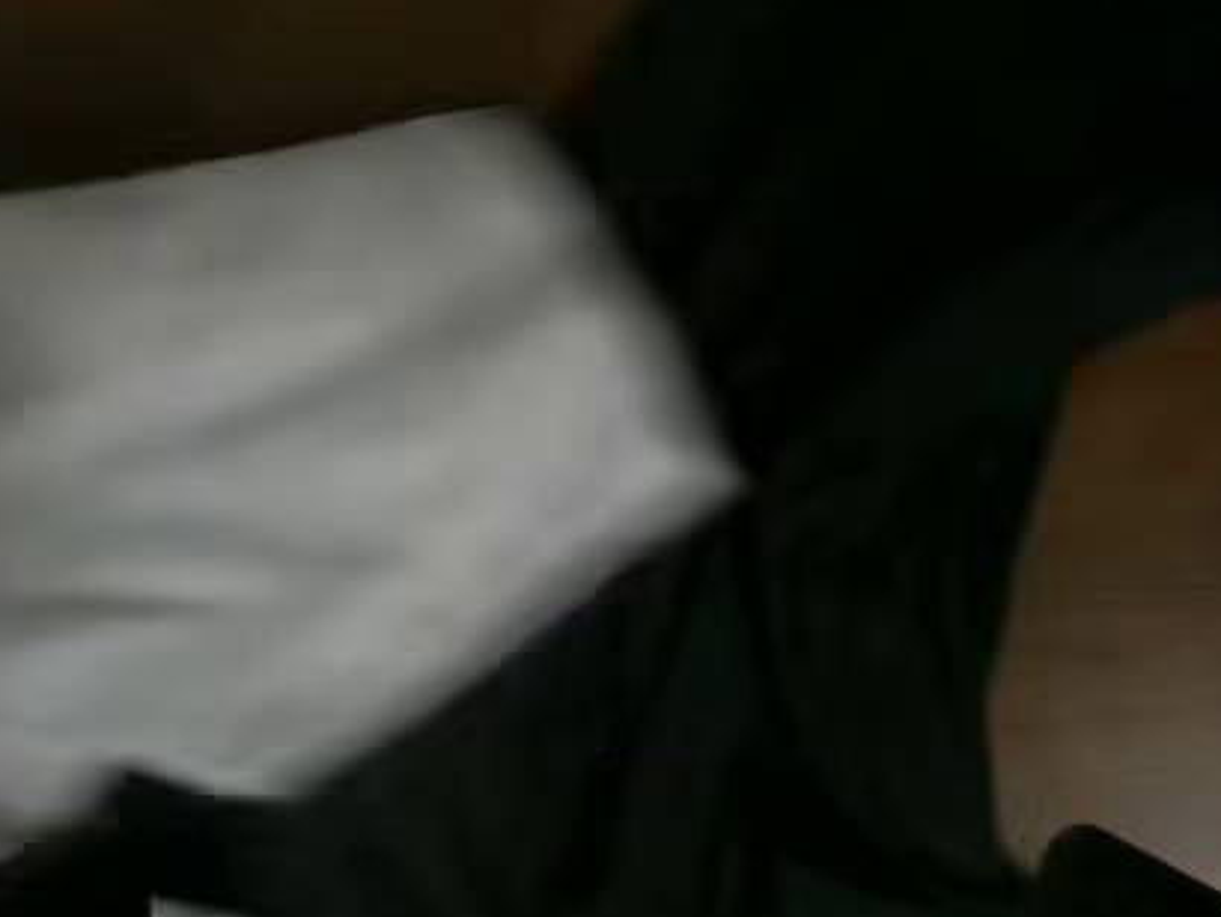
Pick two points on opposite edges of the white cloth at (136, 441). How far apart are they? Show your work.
Real span ~ 20.3 cm
Edge pixels: (83, 190), (210, 784)
Span in pixels = sqrt((210 - 83)**2 + (784 - 190)**2) = 607 px
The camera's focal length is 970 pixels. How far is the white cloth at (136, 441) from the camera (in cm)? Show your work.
Distance from the camera = focal length * real span / span in pixels = 970 * 20.3 / 607 = 32.4 cm
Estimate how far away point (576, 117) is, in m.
0.293
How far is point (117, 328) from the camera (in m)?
0.318
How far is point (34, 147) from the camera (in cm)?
33.9
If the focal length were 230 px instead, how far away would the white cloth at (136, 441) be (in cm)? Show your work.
Distance from the camera = focal length * real span / span in pixels = 230 * 20.3 / 607 = 7.7 cm
